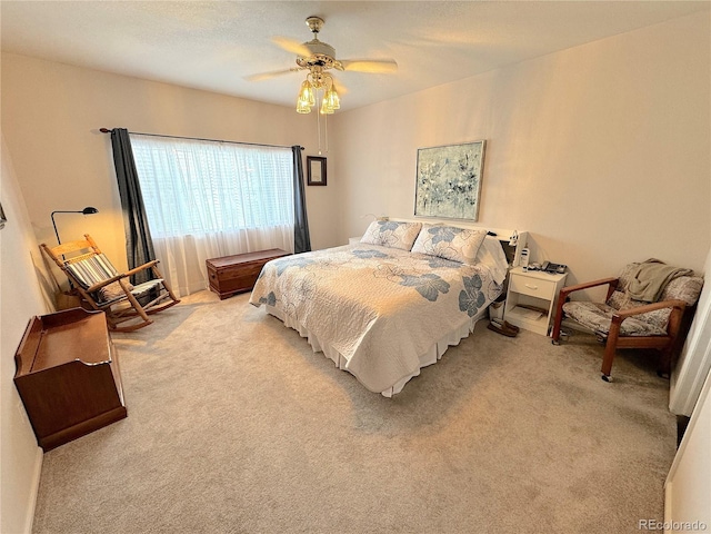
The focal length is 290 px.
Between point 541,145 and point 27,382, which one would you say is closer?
point 27,382

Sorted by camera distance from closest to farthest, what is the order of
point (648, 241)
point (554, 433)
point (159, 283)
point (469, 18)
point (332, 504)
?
point (332, 504)
point (554, 433)
point (469, 18)
point (648, 241)
point (159, 283)

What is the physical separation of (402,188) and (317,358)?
101 inches

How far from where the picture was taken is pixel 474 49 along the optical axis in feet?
7.76

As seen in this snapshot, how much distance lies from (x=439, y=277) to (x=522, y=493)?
136cm

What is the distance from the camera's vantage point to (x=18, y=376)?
143 centimetres

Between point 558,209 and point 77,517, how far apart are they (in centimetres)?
374

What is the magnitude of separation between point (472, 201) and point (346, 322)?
84.2 inches

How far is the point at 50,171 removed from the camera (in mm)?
2670

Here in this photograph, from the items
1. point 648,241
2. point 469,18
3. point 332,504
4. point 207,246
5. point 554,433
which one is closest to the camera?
point 332,504

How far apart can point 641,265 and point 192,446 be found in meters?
3.32

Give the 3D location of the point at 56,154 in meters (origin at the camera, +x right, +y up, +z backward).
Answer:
(-2.79, 1.05, -2.67)

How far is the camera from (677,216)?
2119 mm

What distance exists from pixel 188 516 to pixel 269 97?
399cm

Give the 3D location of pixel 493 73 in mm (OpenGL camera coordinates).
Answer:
(1359, 1894, -2820)

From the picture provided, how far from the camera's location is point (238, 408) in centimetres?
182

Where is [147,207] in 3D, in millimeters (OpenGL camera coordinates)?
(-2337, 667, -3221)

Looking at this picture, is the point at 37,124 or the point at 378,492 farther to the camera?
the point at 37,124

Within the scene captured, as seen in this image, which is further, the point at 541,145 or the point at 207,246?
the point at 207,246

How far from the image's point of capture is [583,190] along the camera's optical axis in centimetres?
249

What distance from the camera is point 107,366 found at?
1614mm

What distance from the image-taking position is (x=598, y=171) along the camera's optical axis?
2.39 m

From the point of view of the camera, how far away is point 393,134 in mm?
3816
